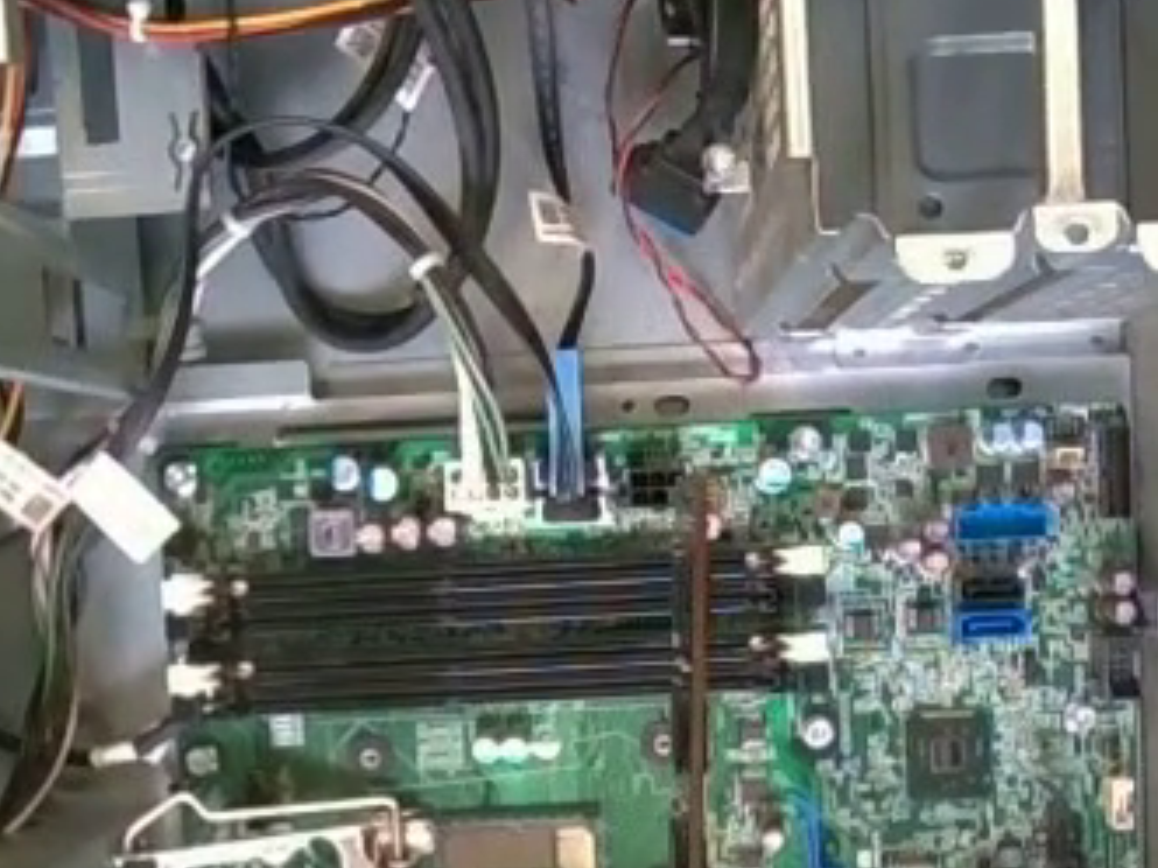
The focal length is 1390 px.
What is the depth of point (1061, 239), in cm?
19.9
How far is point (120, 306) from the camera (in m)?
0.33
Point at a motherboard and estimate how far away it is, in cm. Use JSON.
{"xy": [425, 638], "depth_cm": 34.4}
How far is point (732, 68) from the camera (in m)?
0.26
